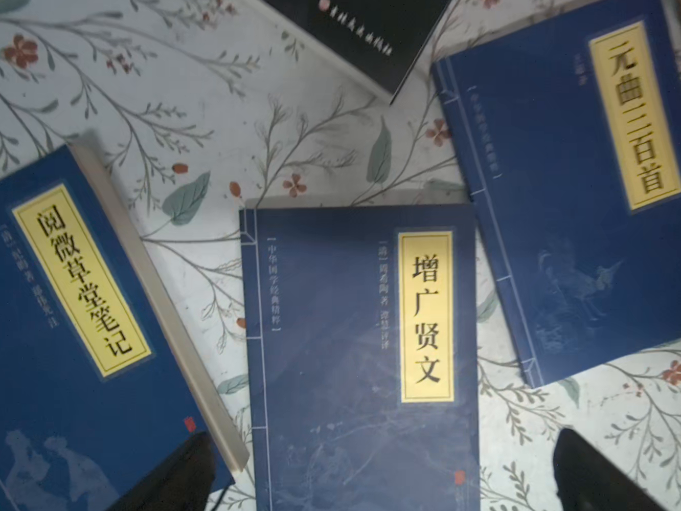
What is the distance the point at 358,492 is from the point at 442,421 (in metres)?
0.06

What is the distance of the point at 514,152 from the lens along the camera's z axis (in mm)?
181

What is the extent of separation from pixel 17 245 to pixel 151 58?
0.372 feet

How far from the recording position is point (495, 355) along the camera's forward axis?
20.2 centimetres

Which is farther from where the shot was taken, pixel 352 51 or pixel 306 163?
pixel 306 163

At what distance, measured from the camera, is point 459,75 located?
179 millimetres

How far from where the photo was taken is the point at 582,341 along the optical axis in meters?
0.18

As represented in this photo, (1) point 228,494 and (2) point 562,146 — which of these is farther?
(1) point 228,494

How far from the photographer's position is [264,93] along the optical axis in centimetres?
19.5

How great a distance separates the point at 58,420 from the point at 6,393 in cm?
2.9

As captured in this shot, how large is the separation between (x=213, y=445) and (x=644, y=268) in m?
0.26

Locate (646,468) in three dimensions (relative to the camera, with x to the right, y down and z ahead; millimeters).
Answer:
(199, 130, 202)

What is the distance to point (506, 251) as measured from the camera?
18.6 centimetres

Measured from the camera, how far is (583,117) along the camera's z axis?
6.92 inches

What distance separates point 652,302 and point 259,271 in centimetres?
22.4

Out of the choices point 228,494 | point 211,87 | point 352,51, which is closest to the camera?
point 352,51

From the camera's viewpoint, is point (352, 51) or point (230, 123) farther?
point (230, 123)

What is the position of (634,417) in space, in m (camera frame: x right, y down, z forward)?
(0.189, 0.097, 0.200)

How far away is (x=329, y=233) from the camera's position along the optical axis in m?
0.19

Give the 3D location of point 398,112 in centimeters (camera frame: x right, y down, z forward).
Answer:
(3.4, -7.6, 19.3)

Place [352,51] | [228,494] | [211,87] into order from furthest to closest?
[228,494]
[211,87]
[352,51]

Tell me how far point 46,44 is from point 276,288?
0.17 meters

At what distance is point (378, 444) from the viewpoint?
195 millimetres
